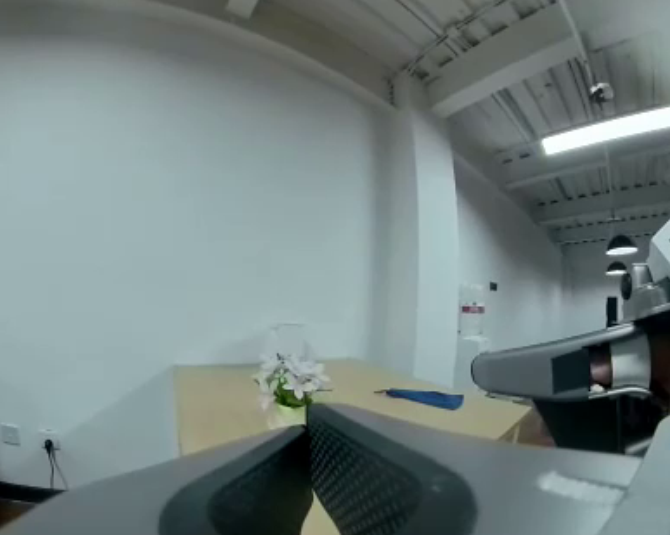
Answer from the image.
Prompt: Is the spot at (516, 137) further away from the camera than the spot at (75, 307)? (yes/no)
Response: Yes.

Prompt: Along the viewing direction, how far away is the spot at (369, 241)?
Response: Approximately 5.6 feet.

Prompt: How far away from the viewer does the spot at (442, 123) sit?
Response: Approximately 6.7 feet.

